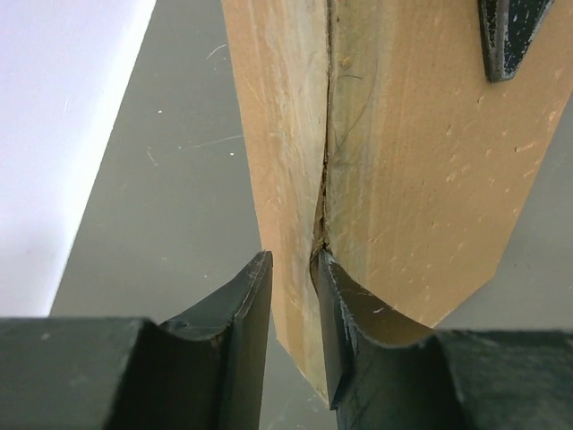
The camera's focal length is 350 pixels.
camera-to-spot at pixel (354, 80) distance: 4.3 inches
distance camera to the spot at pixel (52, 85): 22.8 inches
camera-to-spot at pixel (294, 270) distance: 6.5 inches
